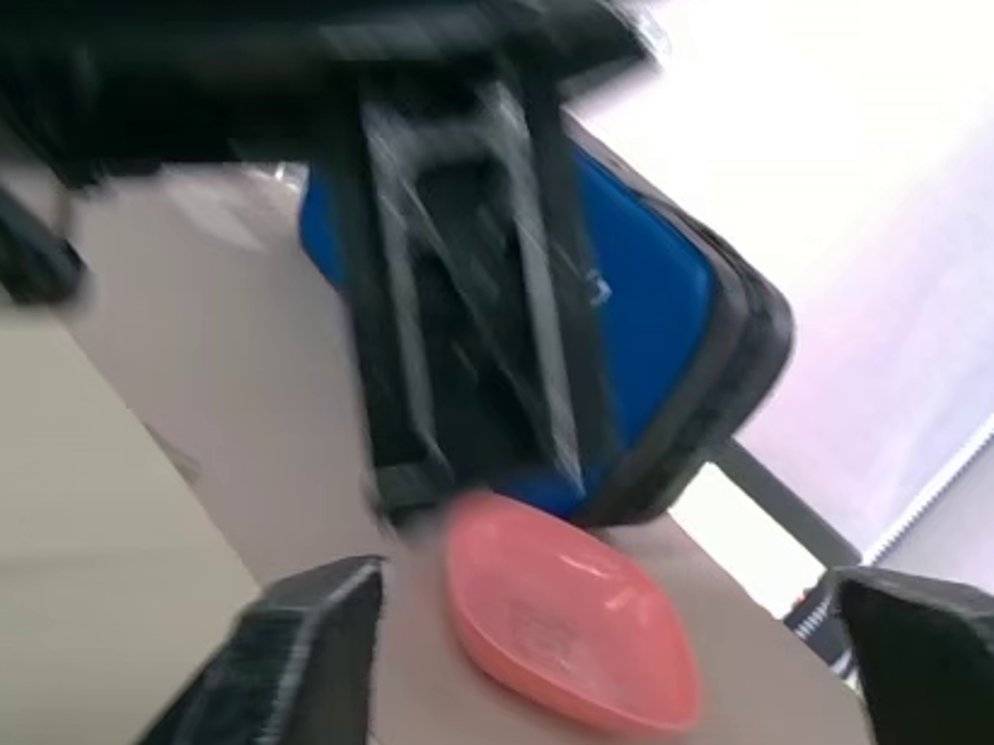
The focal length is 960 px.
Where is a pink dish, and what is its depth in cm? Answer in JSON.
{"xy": [571, 618], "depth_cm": 49.9}
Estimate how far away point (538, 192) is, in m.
0.105
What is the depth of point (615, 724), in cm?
44.8
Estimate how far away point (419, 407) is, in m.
0.100
